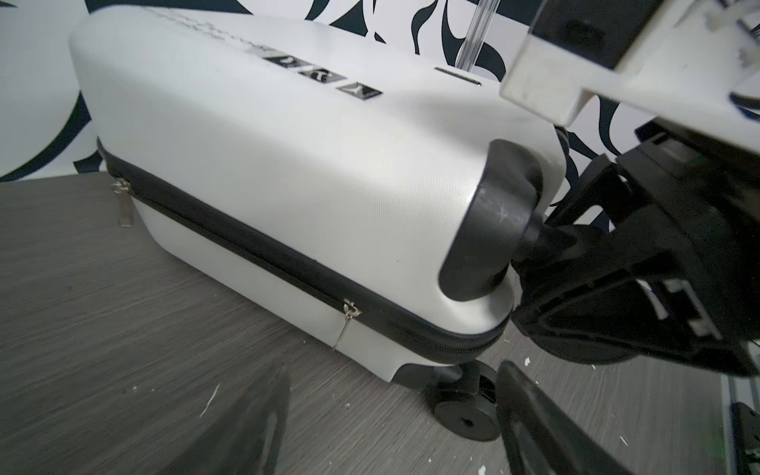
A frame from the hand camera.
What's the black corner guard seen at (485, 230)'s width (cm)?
2.8 cm or so.

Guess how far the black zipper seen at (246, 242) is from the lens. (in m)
About 0.189 m.

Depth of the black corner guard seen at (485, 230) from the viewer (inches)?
The depth is 4.8 in.

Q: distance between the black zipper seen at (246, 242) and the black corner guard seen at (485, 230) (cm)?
Looks like 16.0 cm.

